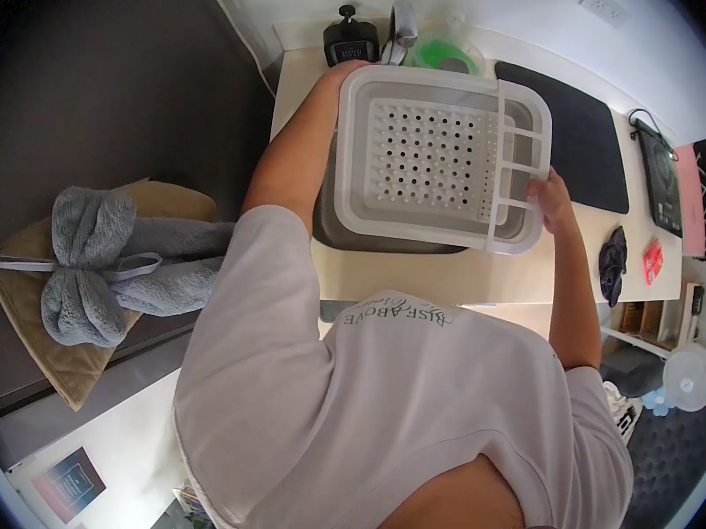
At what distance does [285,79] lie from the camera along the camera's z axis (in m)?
0.491

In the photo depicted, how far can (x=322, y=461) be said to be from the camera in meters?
0.117

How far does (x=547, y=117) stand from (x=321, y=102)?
0.348 meters

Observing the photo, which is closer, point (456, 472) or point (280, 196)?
point (456, 472)

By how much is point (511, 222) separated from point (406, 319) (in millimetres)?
328

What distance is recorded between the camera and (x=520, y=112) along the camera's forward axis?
33.7 centimetres

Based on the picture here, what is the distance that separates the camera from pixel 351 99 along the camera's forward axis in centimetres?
37.2

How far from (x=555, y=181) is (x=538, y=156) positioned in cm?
5.5

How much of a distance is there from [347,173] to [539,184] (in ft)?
0.976

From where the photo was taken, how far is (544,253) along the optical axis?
17.80 inches

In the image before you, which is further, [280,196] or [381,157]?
[381,157]

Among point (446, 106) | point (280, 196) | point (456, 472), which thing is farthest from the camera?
point (446, 106)

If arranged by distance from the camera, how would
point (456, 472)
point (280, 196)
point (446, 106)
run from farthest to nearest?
1. point (446, 106)
2. point (280, 196)
3. point (456, 472)

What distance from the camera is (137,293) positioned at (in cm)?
16.3

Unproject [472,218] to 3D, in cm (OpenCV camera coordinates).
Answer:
(22.1, -8.8, 46.7)

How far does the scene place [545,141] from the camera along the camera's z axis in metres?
0.309

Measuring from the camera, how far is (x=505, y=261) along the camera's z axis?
47.0 cm

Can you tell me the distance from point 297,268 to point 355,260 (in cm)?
29.9

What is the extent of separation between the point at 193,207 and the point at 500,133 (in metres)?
0.429

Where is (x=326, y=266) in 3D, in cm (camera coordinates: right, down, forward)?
(-4.9, 0.4, 50.3)

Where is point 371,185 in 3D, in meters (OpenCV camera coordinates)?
(0.034, -0.146, 0.489)

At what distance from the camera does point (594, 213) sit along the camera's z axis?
46.2cm

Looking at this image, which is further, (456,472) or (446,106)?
(446,106)
